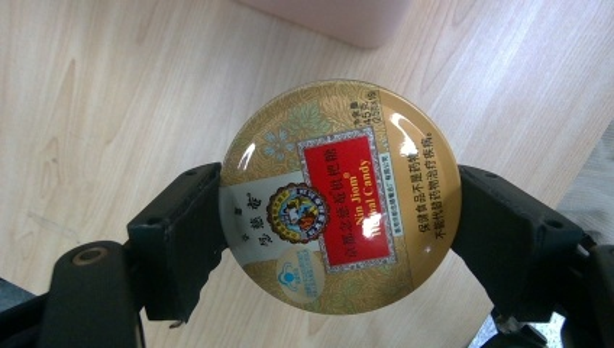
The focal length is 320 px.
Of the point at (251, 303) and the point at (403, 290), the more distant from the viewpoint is the point at (251, 303).
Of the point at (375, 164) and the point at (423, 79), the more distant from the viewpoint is the point at (423, 79).
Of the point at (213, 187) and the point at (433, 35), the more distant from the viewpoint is the point at (433, 35).
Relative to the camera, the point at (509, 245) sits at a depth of 7 cm.
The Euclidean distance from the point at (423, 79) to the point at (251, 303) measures 24 cm.
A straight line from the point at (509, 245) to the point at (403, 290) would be 3 cm long.
